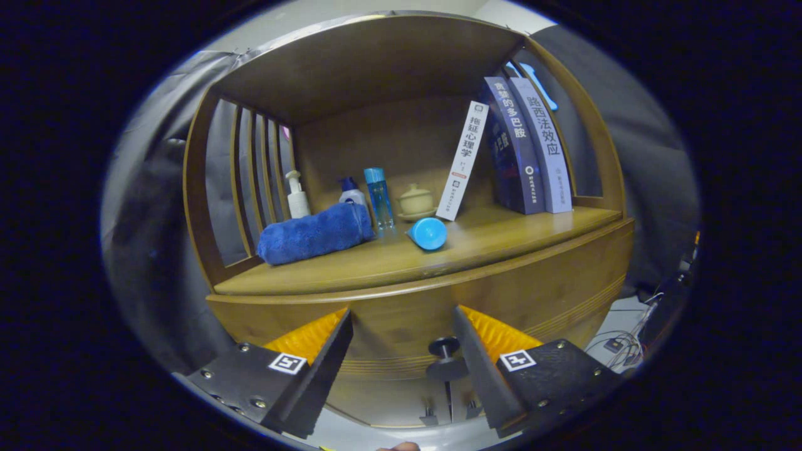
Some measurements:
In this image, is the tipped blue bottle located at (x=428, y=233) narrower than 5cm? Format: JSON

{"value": true}

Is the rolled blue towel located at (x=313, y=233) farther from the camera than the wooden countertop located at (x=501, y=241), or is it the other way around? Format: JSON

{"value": "rolled blue towel"}

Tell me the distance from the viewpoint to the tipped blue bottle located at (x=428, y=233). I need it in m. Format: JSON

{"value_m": 0.185}

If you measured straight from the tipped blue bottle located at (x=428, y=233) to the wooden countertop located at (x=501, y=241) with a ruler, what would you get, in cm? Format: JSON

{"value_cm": 6.9}

